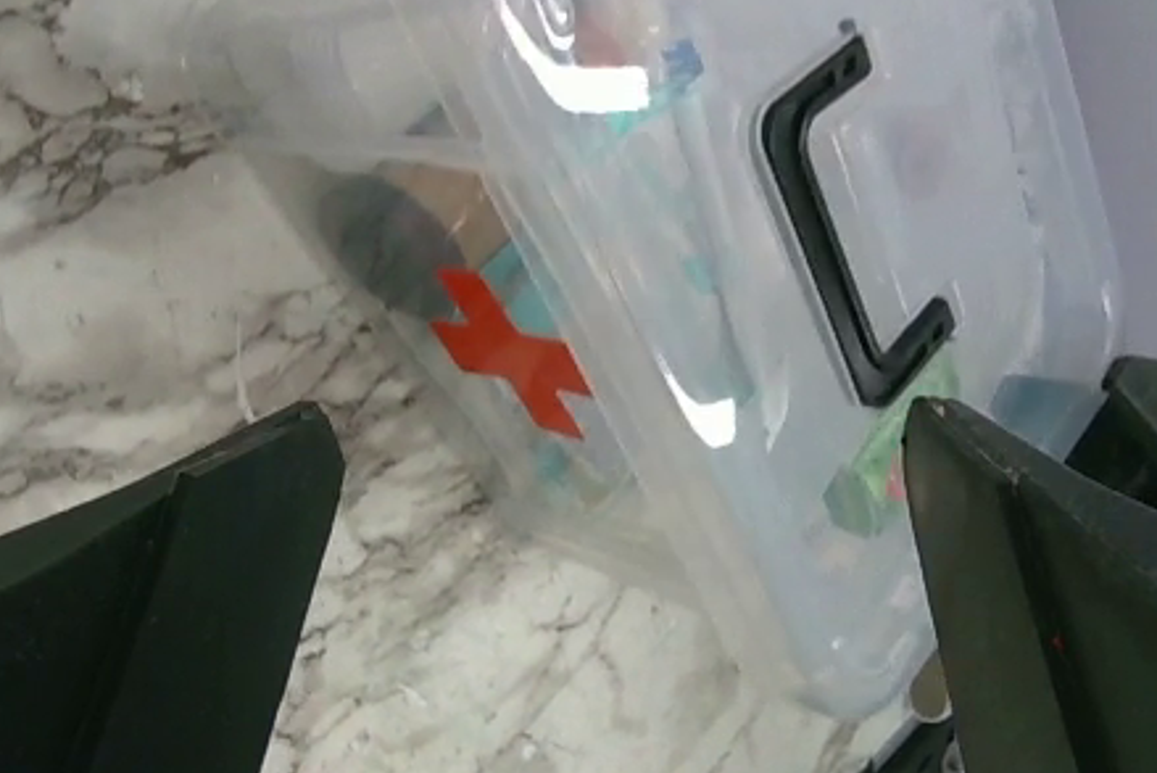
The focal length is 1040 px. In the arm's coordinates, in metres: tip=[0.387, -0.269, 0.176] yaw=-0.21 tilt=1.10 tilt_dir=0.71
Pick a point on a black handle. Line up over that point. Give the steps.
Black handle: pixel (878, 370)
Spot straight below the gripper: (141, 335)
Gap right in the image ≈ 0.130 m
Gap up in the image ≈ -0.012 m
Image right, in the arm's axes = (cos(yaw), sin(yaw)) = (cos(-0.21), sin(-0.21)) = (0.978, -0.208)
Image up, in the arm's axes = (-sin(yaw), cos(yaw)) = (0.208, 0.978)
Move = gap right × image right + gap up × image up = 0.130 × (0.978, -0.208) + (-0.012) × (0.208, 0.978) = (0.125, -0.039) m
New position = tip + move = (0.387, -0.269) + (0.125, -0.039) = (0.512, -0.308) m
Distance to move = √(0.125² + (-0.039)²) = 0.131 m
Already lined up (within 0.02 m)? 0.131 ≥ 0.02, so no
